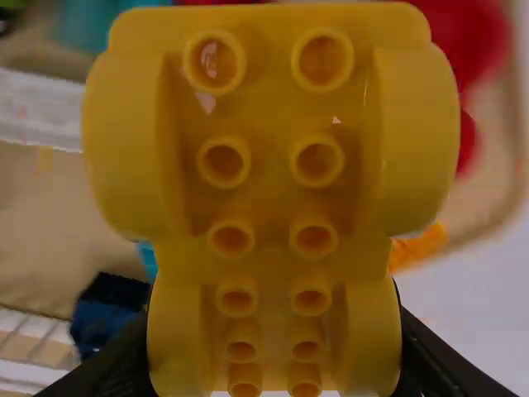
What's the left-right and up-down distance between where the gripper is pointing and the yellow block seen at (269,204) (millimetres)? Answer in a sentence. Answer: Centering the claw on the yellow block seen at (269,204) means moving it 1 millimetre to the left and 43 millimetres up.
